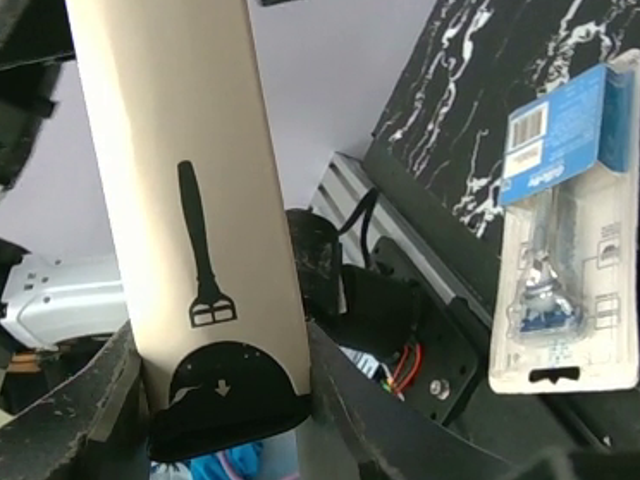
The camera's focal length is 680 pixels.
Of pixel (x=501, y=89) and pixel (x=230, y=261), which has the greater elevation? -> Pixel (x=230, y=261).
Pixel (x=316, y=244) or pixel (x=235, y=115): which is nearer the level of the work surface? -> Pixel (x=316, y=244).
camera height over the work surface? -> 28.7 cm.
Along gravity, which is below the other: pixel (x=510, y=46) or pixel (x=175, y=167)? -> Pixel (x=510, y=46).
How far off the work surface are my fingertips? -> 24.3 cm.
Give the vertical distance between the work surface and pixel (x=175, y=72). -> 27.4 cm.
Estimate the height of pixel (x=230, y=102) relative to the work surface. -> 26.4 cm.
